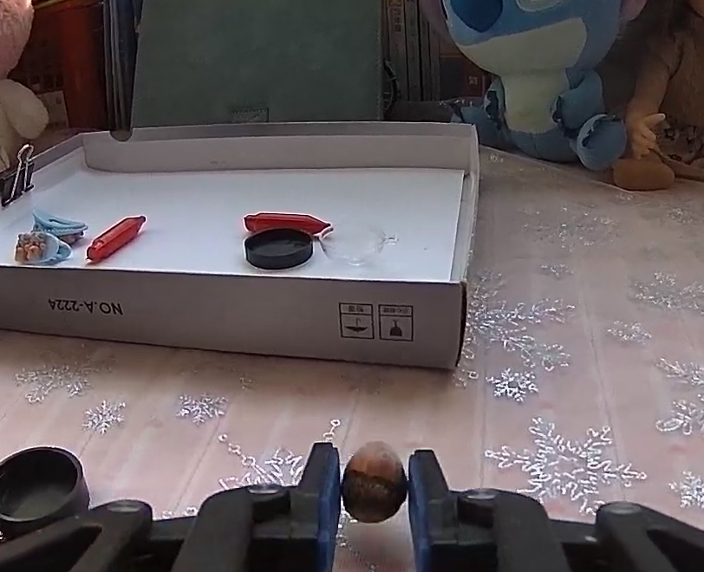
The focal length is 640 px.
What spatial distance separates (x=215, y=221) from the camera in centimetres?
37.1

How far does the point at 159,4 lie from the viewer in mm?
528

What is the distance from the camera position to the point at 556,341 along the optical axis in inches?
9.94

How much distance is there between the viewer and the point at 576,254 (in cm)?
31.9

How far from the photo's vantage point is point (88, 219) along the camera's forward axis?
0.386 metres

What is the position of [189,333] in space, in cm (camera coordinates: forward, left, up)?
(25.0, 6.4, -1.8)

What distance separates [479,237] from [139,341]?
0.183 meters

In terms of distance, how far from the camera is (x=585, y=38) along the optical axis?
0.396 m

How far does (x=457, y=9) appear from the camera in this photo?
427 millimetres

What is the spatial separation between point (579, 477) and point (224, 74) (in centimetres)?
44.5

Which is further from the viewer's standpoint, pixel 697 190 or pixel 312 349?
pixel 697 190

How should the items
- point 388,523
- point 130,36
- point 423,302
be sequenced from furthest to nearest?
point 130,36 → point 423,302 → point 388,523

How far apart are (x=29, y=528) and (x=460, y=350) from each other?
15.8 cm

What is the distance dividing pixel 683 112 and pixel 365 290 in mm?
344

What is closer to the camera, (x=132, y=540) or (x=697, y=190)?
(x=132, y=540)

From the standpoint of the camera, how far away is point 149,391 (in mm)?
233

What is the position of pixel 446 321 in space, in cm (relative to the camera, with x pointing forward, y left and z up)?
(22.7, -3.3, -1.3)

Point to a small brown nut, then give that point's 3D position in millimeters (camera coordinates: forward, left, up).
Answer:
[374,484], at (127, -4, -40)
